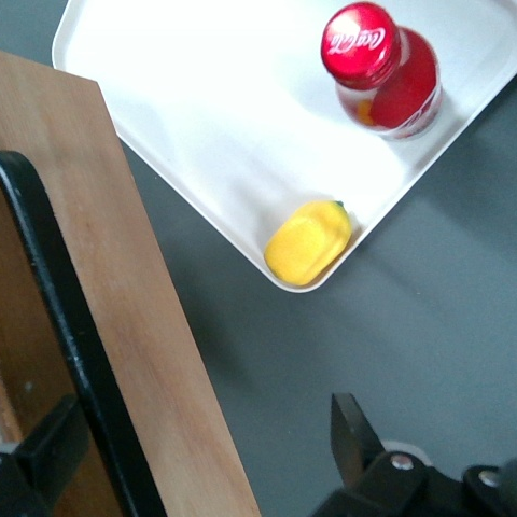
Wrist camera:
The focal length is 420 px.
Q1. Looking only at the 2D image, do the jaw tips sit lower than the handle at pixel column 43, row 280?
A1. Yes

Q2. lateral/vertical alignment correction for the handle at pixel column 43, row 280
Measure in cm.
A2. Left 5.1cm, up 4.9cm

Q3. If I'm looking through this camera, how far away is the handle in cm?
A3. Approx. 13.3cm

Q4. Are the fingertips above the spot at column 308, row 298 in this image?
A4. No

